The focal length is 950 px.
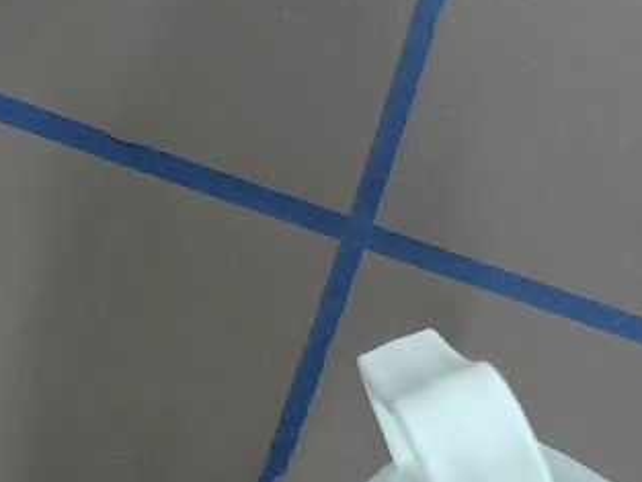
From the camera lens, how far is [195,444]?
366mm

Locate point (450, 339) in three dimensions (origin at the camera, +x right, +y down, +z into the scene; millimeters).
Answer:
(50, 38, 366)

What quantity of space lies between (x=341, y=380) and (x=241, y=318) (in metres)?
0.045

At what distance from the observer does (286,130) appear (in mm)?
362

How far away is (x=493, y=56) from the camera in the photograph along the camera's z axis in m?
0.362

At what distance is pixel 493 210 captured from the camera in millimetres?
364

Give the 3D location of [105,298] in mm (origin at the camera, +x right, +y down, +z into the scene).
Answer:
(-82, 22, 364)

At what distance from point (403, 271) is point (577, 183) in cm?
7.4

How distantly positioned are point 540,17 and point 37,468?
25.6cm

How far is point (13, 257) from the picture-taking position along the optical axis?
0.363 m

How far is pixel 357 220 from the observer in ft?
1.194

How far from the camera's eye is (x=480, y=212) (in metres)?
0.364

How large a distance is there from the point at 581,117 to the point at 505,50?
3.8 cm

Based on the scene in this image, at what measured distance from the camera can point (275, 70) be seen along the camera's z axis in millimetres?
361

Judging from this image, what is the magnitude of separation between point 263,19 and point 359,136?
5.5cm

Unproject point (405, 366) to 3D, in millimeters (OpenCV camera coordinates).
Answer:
(15, 22, 167)

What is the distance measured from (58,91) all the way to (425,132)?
0.449 ft

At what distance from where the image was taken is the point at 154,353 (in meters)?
0.364
